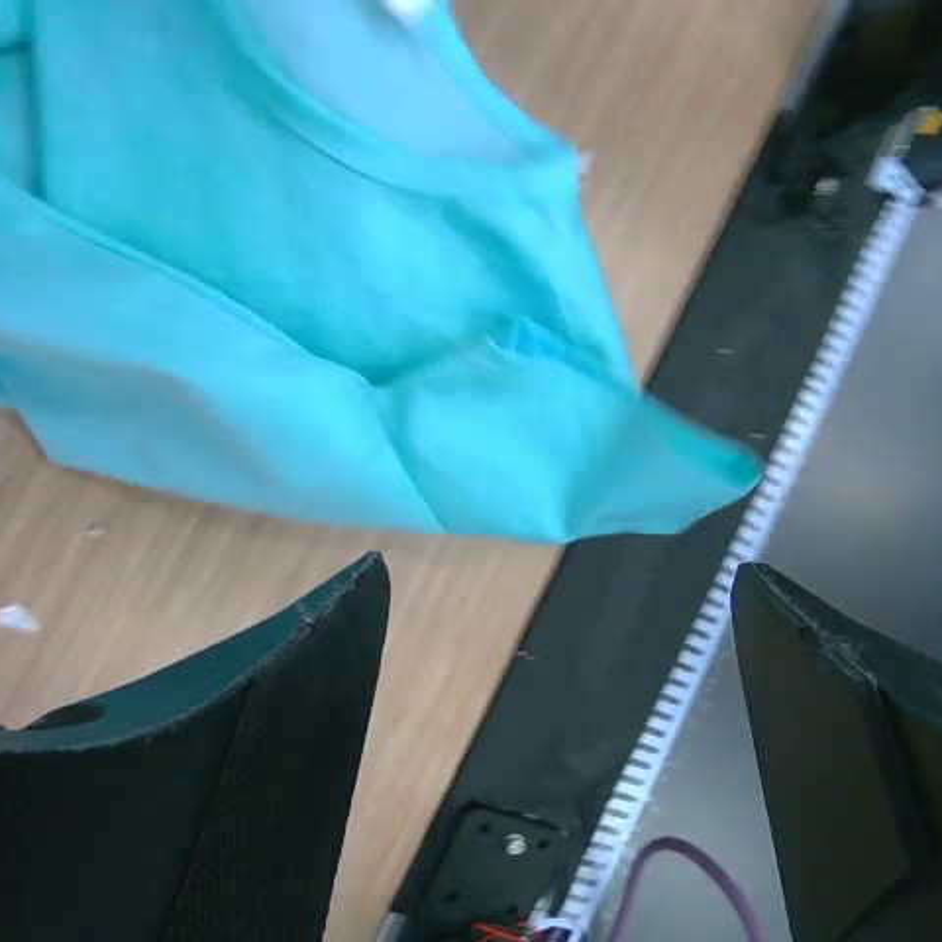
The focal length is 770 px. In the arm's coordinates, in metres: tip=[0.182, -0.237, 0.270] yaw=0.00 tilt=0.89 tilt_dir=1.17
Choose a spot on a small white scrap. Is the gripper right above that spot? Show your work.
Small white scrap: pixel (16, 619)
Going straight down, the gripper lands at: (382, 493)
Offset right in the picture ≈ -0.137 m
Offset up in the picture ≈ -0.055 m
Picture right, in the arm's axes = (cos(yaw), sin(yaw)) = (cos(0.00), sin(0.00)) = (1.000, 0.000)
Picture up, in the arm's axes = (-sin(yaw), cos(yaw)) = (0.000, 1.000)
Move = offset right · picture right + offset up · picture up = -0.137 · (1.000, 0.000) + (-0.055) · (0.000, 1.000) = (-0.137, -0.055) m
Target = tip + move = (0.182, -0.237) + (-0.137, -0.055) = (0.045, -0.292) m
Length of the move = √((-0.137)² + (-0.055)²) = 0.148 m
Lined up (within 0.02 m)? 0.148 ≥ 0.02, so no
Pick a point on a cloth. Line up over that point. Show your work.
Cloth: pixel (277, 273)
Going straight down, the gripper lands at: (382, 493)
Offset right in the picture ≈ -0.033 m
Offset up in the picture ≈ 0.088 m
Picture right, in the arm's axes = (cos(yaw), sin(yaw)) = (cos(0.00), sin(0.00)) = (1.000, 0.000)
Picture up, in the arm's axes = (-sin(yaw), cos(yaw)) = (0.000, 1.000)
Move = offset right · picture right + offset up · picture up = -0.033 · (1.000, 0.000) + 0.088 · (0.000, 1.000) = (-0.033, 0.088) m
Target = tip + move = (0.182, -0.237) + (-0.033, 0.088) = (0.149, -0.149) m
Length of the move = √((-0.033)² + 0.088²) = 0.094 m
Already lined up (within 0.02 m)? 0.094 ≥ 0.02, so no
